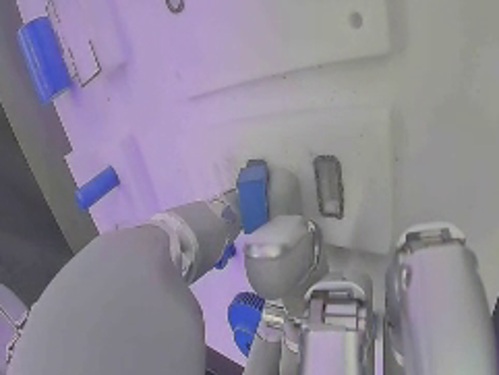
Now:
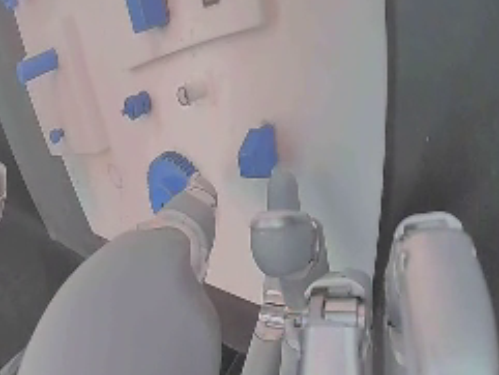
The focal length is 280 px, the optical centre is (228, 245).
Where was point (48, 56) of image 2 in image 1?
[107, 176]
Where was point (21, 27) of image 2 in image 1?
[64, 122]
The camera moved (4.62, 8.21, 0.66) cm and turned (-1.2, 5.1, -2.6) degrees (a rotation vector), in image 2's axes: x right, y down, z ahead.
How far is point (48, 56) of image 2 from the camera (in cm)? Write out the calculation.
Same point in image 1: (107, 176)
Lens distortion: too large to triangulate
Depth ≈ 20.5 cm
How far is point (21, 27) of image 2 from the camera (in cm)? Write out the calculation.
Same point in image 1: (64, 122)
Lens distortion: too large to triangulate
Depth ≈ 25.8 cm
